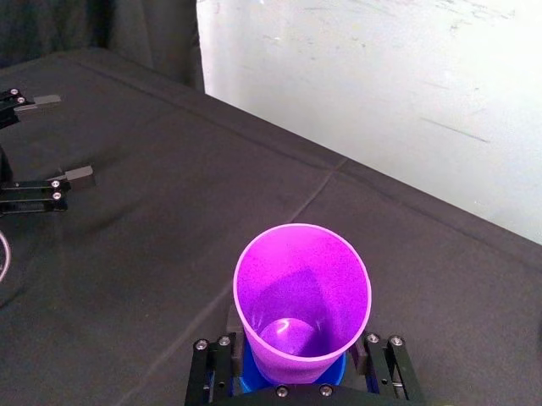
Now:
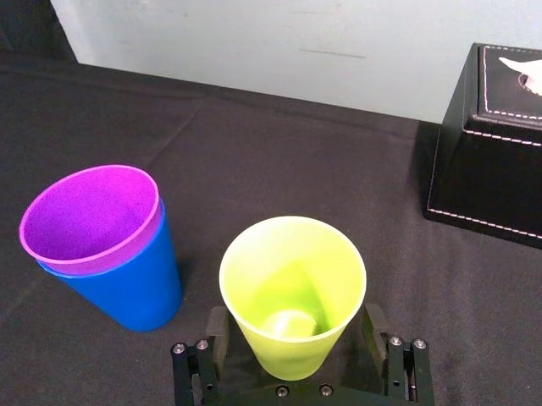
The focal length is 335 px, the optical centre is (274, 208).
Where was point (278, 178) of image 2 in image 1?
[402, 287]
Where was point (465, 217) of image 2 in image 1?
out of view
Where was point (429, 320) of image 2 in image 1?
out of view
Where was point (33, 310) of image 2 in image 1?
[175, 376]
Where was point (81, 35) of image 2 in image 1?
[207, 52]
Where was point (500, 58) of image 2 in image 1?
out of view
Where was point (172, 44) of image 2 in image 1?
[290, 80]
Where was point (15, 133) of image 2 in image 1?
[160, 168]
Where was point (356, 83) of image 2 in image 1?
[469, 163]
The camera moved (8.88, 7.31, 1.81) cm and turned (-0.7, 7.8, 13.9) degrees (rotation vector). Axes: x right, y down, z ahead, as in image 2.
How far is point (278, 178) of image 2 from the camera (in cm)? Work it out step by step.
Match in image 1: (402, 287)
Lens distortion: small
Corrected for the turn = (402, 287) rotated by (0.7, -7.8, -13.9) degrees = (366, 253)
Parallax in x = 366 − 278 = 88 px
Pixels from centre = 366 − 274 = 92 px
Depth = (focal length × move right − pixels from centre × move ahead) ÷ parallax = (335 × 8.88 − 92 × 1.81) ÷ 88 = (2974.8 − 166.52) ÷ 88 = 2808.28 ÷ 88 = 31.9 cm
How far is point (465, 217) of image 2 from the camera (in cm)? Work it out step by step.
Match in image 1: out of view, so can't triangulate
Depth ≈ 25.7 cm
